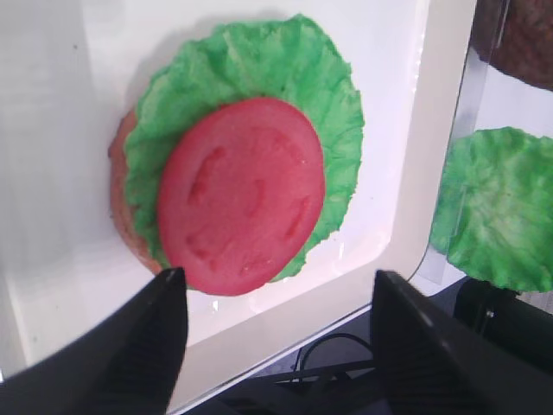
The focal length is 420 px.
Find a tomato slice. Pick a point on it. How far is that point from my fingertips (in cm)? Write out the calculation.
Where the fingertips would meet: at (281, 286), depth ≈ 12.1 cm
Tomato slice: at (240, 196), depth ≈ 16.5 cm
Forward = object depth - fingertip depth = 16.5 - 12.1 = 4.4 cm
Right of the fingertips ≈ -1.5 cm
Down from the fingertips ≈ -2.5 cm
Total distance = √(forward² + right² + down²) = √(4.4² + (-1.5)² + (-2.5)²) = 5.3 cm
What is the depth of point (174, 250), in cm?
15.6
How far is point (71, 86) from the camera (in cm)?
14.4
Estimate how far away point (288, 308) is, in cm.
25.1
